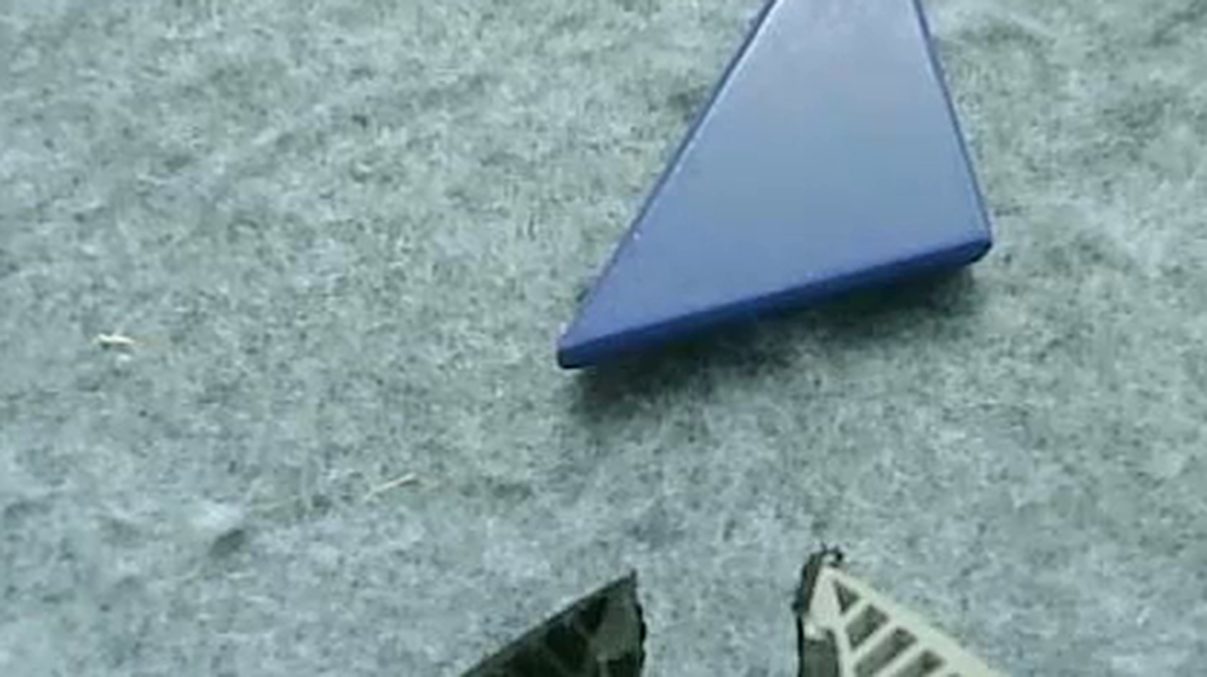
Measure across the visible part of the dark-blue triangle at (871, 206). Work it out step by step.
Real size ≈ 3.2 cm
Edges: (706, 106), (964, 263)
Apparent size = √((964 − 706)² + (263 − 106)²) = 302 px
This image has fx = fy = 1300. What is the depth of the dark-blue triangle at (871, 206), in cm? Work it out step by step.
Depth = focal length × real size ÷ apparent size = 1300 × 3.2 ÷ 302 = 13.8 cm
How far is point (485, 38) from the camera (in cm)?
14.9
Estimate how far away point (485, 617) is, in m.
0.14
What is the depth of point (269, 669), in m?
0.14
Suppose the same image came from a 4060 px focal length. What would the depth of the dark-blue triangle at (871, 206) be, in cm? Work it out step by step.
Depth = focal length × real size ÷ apparent size = 4060 × 3.2 ÷ 302 = 43.0 cm
